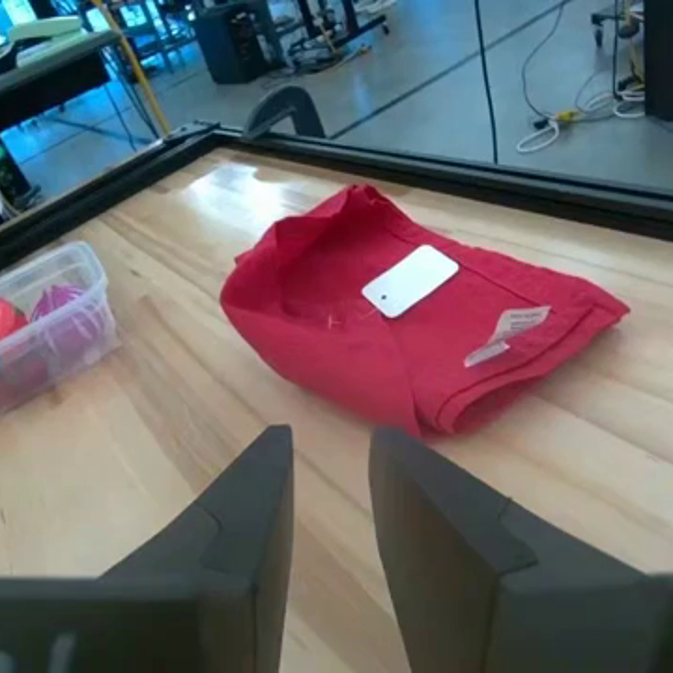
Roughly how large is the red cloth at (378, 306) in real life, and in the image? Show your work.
Actual size: about 16.3 cm
Edges: (251, 251), (539, 376)
Size in pixels = sqrt((539 - 251)^2 + (376 - 251)^2) = 314 px
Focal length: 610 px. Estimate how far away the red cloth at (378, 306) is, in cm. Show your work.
Distance from the camera = focal length * actual size / size in pixels = 610 * 16.3 / 314 = 31.7 cm
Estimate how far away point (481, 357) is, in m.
0.277
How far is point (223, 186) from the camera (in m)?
0.642
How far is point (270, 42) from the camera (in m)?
5.036
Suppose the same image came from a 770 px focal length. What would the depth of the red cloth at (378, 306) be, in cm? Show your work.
Distance from the camera = focal length * actual size / size in pixels = 770 * 16.3 / 314 = 40.0 cm
